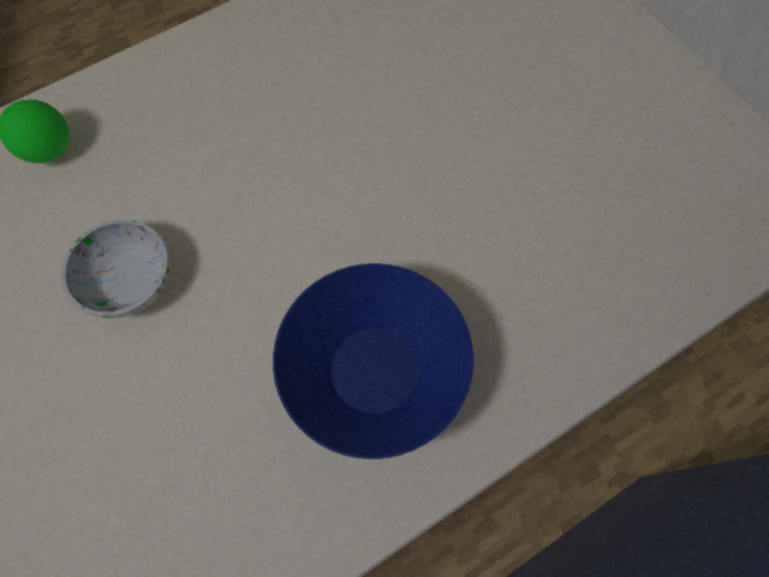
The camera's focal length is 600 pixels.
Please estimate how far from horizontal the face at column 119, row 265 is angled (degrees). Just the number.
1
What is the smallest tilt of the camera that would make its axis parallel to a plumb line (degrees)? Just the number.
21
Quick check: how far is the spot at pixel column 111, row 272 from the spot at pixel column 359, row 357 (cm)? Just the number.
23
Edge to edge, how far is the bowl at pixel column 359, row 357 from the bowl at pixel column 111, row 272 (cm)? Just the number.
11
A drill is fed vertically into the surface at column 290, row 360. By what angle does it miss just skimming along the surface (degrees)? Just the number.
39
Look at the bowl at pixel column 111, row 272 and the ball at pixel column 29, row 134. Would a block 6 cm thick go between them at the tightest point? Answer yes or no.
yes
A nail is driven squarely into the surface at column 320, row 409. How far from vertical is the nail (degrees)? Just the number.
50
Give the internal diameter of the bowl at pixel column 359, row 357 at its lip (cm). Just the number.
14
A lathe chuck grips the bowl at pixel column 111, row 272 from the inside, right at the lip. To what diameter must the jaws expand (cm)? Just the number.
8
